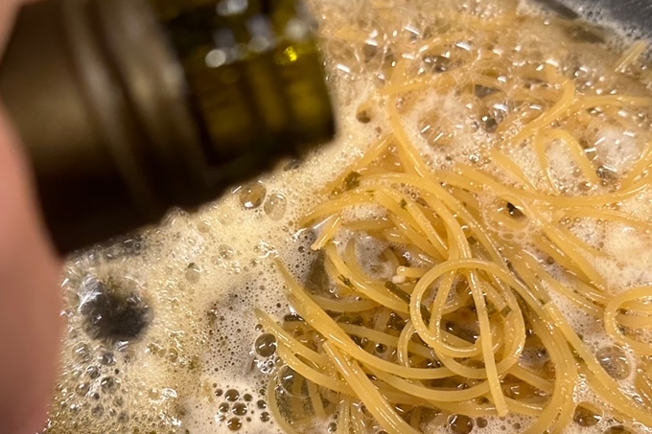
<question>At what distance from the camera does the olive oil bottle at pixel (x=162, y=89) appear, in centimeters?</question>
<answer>14.9 cm.</answer>
